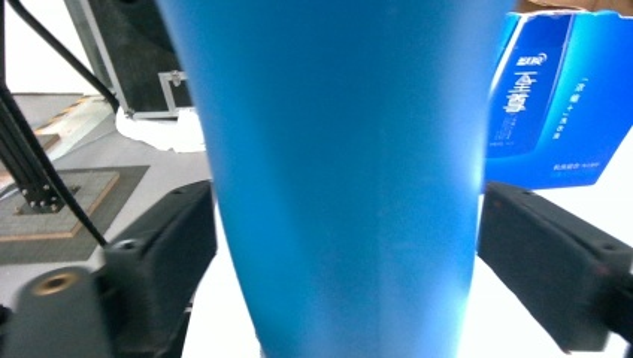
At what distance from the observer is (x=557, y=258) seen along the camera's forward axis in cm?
6.5

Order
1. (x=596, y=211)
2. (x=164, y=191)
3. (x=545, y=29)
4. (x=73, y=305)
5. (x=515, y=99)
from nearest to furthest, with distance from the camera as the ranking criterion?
(x=73, y=305), (x=545, y=29), (x=515, y=99), (x=596, y=211), (x=164, y=191)

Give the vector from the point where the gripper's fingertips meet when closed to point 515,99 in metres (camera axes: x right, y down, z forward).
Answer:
(0.153, -0.071, 0.148)

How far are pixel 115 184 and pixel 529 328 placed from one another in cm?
169.4

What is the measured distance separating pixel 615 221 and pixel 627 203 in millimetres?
37

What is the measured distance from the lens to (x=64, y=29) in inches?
79.46

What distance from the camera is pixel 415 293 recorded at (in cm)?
6.2

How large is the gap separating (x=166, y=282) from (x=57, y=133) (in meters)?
2.421

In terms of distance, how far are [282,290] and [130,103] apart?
2.097 meters

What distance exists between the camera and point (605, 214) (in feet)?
0.956

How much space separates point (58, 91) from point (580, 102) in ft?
10.509

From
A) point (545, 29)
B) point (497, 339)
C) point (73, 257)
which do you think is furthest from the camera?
point (73, 257)

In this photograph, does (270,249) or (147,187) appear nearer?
(270,249)

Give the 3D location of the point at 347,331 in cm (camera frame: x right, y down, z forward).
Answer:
(0.6, 3.1, 6.5)

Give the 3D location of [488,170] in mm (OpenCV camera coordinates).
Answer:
(161, -7, 302)

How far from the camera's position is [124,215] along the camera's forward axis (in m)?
1.331

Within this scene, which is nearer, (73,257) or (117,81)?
(73,257)

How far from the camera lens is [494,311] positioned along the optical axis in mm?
217

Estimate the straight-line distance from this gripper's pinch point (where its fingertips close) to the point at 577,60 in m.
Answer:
0.251

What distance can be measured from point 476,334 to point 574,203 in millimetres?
189

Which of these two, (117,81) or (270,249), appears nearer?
(270,249)

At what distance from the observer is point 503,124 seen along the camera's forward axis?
0.897 feet

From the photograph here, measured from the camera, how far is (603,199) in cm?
30.8

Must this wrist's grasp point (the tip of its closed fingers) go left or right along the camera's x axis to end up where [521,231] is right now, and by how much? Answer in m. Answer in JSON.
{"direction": "right", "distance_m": 0.039}

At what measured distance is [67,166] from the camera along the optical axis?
65.19 inches

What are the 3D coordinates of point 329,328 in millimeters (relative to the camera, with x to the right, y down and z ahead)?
(3, 30, 65)

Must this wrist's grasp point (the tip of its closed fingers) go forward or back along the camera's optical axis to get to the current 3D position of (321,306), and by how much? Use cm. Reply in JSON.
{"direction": "back", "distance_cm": 5.0}
